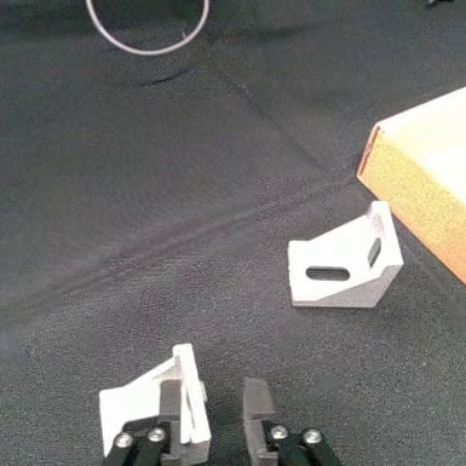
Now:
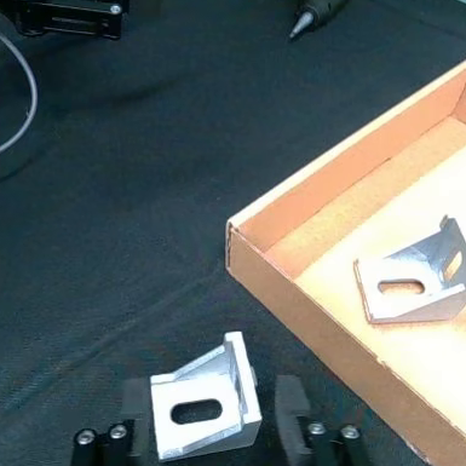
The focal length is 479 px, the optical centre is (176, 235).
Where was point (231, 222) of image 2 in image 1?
[379, 125]
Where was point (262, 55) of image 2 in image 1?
[399, 15]
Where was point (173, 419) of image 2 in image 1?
[307, 275]
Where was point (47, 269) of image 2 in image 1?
[199, 154]
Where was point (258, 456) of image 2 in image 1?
[376, 317]
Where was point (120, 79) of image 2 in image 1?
[266, 18]
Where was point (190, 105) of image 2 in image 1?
[330, 48]
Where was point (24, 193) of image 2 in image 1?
[180, 94]
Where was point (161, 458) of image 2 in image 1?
[294, 303]
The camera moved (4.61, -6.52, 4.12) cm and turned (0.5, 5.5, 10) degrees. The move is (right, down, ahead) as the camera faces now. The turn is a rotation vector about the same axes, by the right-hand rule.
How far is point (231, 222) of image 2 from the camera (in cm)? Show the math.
Same point in image 1: (379, 125)
Lens distortion: small
With the camera's turn undone = (379, 125) rotated by (-0.5, -5.5, -10) degrees = (306, 104)
Disparity in y = 104 - 222 = -118 px
Pixels from centre = 104 - 235 = -131 px
Depth = (focal length * move down - pixels from centre * move ahead) / disparity = (479 * (-6.52) - (-131) * 4.12) / (-118) = (-3123.08 - (-539.72)) / (-118) = -2583.36 / (-118) = 21.9 cm
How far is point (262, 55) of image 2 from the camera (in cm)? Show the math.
Same point in image 1: (399, 15)
Lens distortion: small
With the camera's turn undone = (399, 15) rotated by (-0.5, -5.5, -10) degrees = (306, -3)
Disparity in y = -3 - 55 = -58 px
Pixels from centre = -3 - 235 = -238 px
Depth = (focal length * move down - pixels from centre * move ahead) / disparity = (479 * (-6.52) - (-238) * 4.12) / (-58) = (-3123.08 - (-980.56)) / (-58) = -2142.52 / (-58) = 36.9 cm
